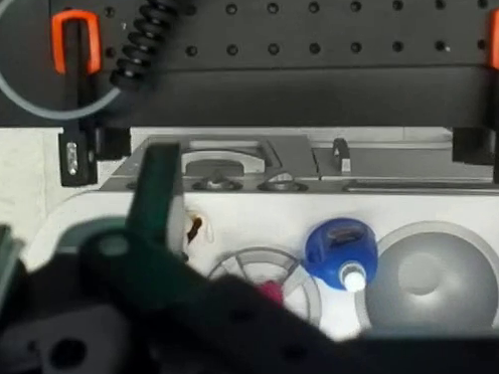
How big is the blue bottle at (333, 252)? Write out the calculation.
True size ≈ 7.8 cm
Endpoints: (306, 248), (377, 259)
Size in pixels = √((377 − 306)² + (259 − 248)²) = 72 px
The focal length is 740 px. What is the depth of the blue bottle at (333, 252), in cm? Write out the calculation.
Depth = focal length × true size / size in pixels = 740 × 7.8 / 72 = 80.2 cm
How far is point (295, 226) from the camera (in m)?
0.822
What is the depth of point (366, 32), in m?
0.470
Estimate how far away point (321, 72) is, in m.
0.475
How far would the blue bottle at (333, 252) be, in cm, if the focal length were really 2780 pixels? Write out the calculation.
Depth = focal length × true size / size in pixels = 2780 × 7.8 / 72 = 301.2 cm
